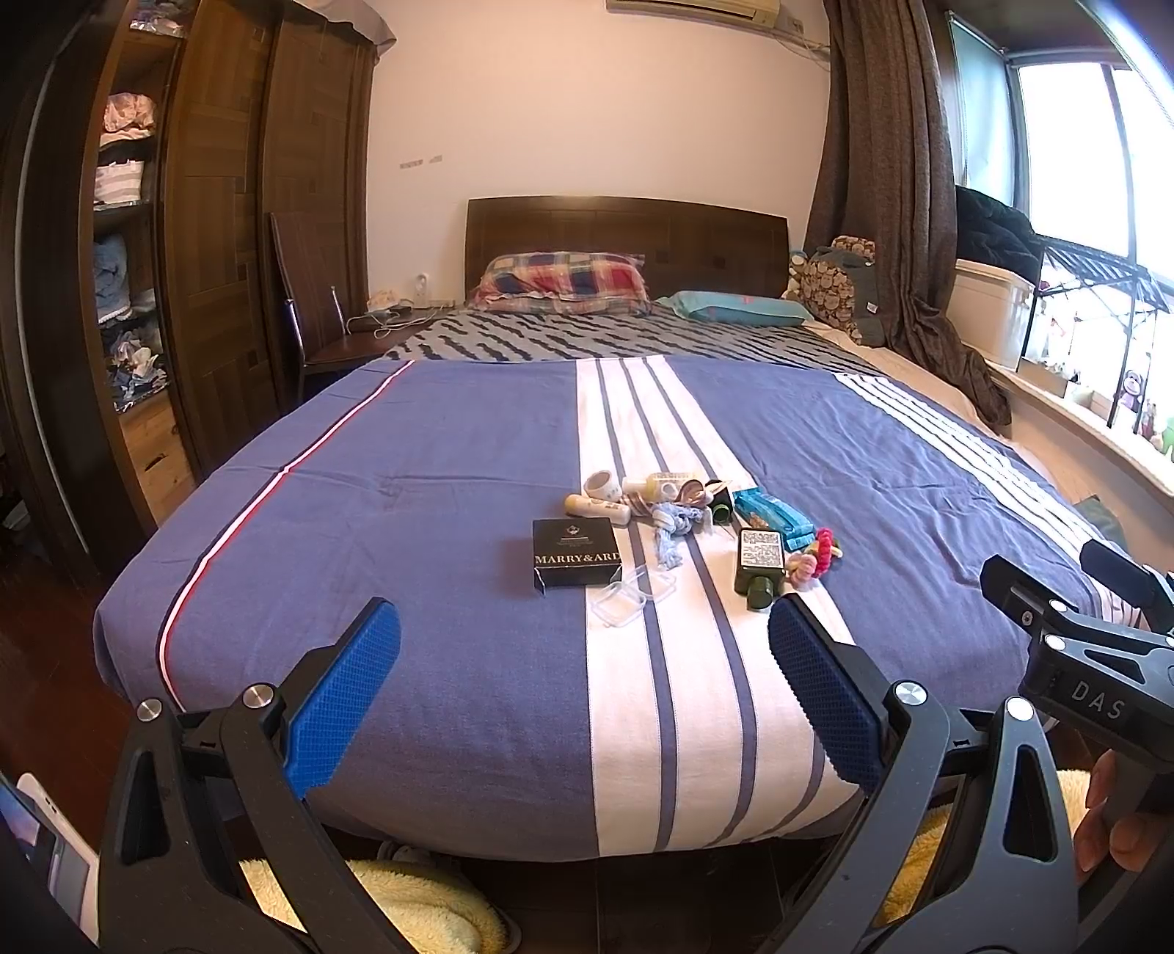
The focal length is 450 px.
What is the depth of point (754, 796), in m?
0.232
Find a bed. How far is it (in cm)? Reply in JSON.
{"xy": [456, 470], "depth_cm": 52.4}
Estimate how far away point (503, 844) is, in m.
0.241
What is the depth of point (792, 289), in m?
1.827
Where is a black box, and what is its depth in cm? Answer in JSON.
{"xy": [577, 562], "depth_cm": 35.3}
